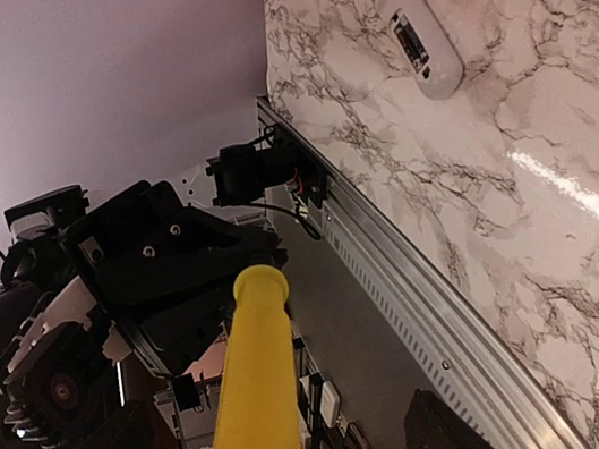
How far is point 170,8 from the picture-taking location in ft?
1.950

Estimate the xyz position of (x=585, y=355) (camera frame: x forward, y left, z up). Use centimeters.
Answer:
(20.3, -19.3, -8.6)

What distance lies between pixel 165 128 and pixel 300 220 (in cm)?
32.1

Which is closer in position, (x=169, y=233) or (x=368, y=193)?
(x=169, y=233)

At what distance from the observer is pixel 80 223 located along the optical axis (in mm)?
175

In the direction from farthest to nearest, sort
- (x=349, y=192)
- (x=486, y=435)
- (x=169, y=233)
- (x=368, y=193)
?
(x=349, y=192) > (x=368, y=193) > (x=486, y=435) > (x=169, y=233)

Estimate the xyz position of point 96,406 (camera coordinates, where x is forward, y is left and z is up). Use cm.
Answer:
(14.2, 8.8, -8.0)

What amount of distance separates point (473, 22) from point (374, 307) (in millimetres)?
365

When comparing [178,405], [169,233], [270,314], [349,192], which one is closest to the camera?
[270,314]

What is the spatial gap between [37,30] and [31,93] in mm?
120

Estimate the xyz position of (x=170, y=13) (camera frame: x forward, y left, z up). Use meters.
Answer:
(0.599, 0.224, 0.377)

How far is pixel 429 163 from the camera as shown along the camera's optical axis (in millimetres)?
329

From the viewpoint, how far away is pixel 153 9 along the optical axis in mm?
583

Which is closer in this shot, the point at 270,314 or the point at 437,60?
the point at 270,314

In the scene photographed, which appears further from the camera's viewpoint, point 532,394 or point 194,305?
point 532,394

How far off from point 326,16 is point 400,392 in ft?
1.576

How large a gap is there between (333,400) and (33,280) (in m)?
0.626

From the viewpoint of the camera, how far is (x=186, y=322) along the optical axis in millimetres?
167

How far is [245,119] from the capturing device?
0.772 metres

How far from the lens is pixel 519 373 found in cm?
26.8

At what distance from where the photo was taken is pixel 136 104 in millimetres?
668

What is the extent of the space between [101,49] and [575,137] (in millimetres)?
701

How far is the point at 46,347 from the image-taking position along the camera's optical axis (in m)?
0.131
